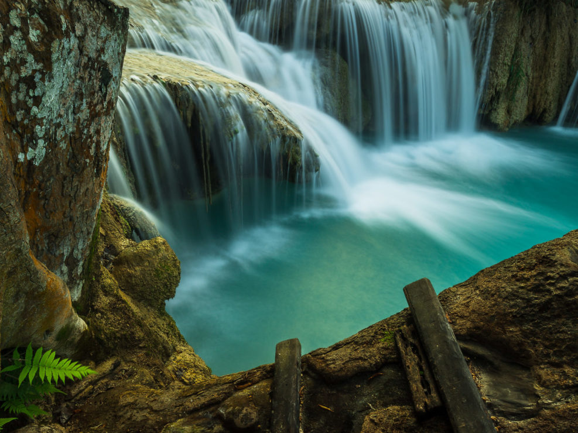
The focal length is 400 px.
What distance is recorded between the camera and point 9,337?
5.84 ft

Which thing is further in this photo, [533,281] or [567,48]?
[567,48]

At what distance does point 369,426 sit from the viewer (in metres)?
1.68

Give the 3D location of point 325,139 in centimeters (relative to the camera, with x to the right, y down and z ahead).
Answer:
(78, -165, 851)

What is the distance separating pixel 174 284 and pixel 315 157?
4.72 metres

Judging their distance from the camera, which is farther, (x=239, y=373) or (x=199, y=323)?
(x=199, y=323)

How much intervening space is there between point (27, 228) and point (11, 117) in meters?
0.50

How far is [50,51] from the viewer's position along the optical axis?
1.69 m

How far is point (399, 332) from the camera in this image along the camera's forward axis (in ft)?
6.36

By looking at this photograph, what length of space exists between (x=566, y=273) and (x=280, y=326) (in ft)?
12.4

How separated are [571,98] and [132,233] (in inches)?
612

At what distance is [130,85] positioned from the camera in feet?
17.0

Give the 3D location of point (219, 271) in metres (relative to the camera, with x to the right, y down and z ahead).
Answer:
(-1.03, 0.81, 5.87)

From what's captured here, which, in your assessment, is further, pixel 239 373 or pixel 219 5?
pixel 219 5

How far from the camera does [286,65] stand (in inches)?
414

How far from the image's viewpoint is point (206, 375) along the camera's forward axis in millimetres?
2881

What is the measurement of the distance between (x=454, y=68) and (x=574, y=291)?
12416mm

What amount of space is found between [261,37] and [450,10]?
6006mm

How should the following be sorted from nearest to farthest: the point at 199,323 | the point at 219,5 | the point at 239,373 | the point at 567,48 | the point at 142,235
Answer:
1. the point at 239,373
2. the point at 142,235
3. the point at 199,323
4. the point at 219,5
5. the point at 567,48

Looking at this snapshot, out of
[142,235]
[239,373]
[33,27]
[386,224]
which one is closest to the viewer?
[33,27]

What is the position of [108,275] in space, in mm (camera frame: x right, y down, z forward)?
(-1189, 390, 2613)

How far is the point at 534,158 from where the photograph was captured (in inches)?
440

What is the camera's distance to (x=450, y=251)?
6980 millimetres
